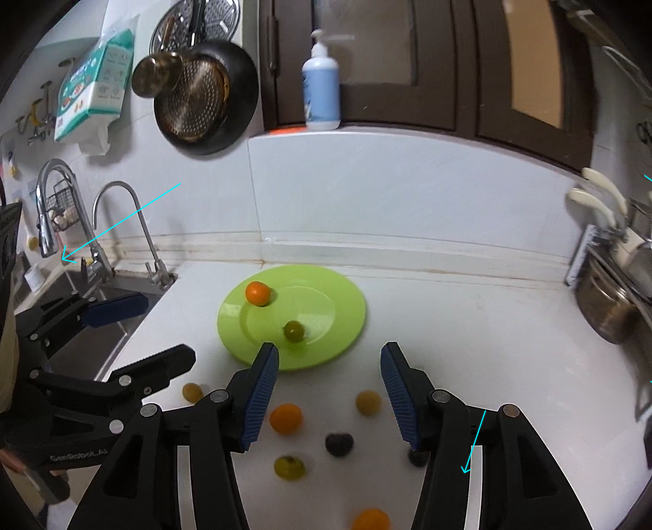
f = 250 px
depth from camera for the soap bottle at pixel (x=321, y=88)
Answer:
30.5 cm
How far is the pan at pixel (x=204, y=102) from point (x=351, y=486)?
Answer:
53.3 cm
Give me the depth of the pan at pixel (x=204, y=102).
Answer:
28.5 cm
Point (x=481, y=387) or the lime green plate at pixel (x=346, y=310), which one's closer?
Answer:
point (x=481, y=387)
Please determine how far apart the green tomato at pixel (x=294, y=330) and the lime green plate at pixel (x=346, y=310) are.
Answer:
8.5 cm
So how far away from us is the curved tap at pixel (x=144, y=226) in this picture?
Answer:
38.4 cm
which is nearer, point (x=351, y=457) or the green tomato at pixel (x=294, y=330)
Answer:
point (x=351, y=457)
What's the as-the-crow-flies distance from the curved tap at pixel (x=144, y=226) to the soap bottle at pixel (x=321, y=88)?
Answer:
40.5 cm
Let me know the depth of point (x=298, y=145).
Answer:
36.3 cm
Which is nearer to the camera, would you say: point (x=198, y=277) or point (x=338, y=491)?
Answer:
point (x=338, y=491)
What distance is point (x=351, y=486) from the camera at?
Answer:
17.8 cm
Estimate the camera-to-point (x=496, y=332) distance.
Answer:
32.2 cm
